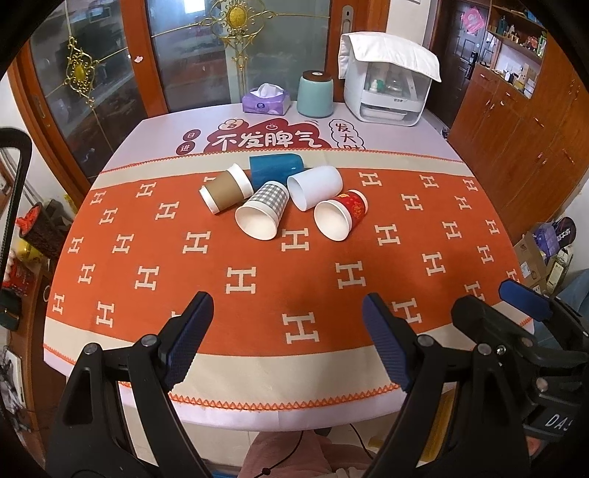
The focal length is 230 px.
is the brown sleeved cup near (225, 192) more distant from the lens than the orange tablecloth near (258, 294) yes
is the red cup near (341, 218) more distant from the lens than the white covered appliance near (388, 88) no
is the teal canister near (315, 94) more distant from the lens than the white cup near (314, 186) yes
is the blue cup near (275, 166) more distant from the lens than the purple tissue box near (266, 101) no
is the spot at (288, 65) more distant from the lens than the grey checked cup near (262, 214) yes
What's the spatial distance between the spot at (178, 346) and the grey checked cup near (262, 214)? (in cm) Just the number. 30.2
